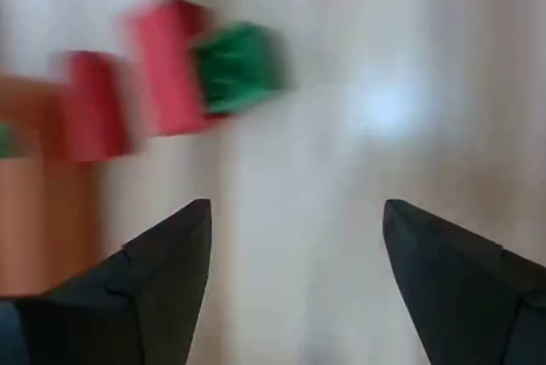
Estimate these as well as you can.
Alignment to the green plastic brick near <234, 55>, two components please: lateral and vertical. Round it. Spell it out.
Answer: Two centimetres left, then four centimetres up.
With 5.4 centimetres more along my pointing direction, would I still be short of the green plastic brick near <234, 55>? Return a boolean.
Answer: True
